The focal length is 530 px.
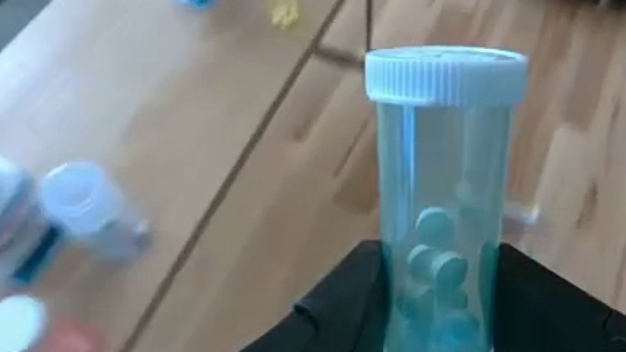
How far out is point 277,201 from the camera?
1.625 feet

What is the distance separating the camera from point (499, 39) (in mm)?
566

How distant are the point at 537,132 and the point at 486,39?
0.13 metres

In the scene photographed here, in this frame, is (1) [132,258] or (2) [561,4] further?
(2) [561,4]

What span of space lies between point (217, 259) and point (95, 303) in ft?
0.55

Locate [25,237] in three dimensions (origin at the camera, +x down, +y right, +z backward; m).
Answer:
(0.031, -0.144, -0.293)

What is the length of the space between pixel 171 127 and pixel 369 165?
20.4 centimetres

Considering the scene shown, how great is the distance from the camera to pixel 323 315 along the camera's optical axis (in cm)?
7.3

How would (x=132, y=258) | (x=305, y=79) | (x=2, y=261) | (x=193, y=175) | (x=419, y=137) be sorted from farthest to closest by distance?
(x=305, y=79) → (x=193, y=175) → (x=132, y=258) → (x=2, y=261) → (x=419, y=137)

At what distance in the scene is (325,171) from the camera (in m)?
0.51

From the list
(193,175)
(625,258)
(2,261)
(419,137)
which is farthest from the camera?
(625,258)

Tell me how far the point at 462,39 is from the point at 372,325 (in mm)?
546

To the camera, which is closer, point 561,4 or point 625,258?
point 625,258

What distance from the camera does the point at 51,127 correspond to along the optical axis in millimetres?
371

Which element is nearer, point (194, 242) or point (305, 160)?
point (194, 242)

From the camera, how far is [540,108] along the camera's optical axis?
0.52 metres

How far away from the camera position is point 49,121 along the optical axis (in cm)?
37.3

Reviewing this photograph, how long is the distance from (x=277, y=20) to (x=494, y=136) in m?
0.33

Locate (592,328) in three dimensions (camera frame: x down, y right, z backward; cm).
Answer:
(2.0, 3.6, -6.4)

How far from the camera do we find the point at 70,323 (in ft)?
1.00

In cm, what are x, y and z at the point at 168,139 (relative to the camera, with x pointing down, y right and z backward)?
(-2.4, -9.1, -35.9)

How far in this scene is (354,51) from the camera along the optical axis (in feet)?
1.89

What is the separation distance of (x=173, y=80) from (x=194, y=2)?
2.78 inches
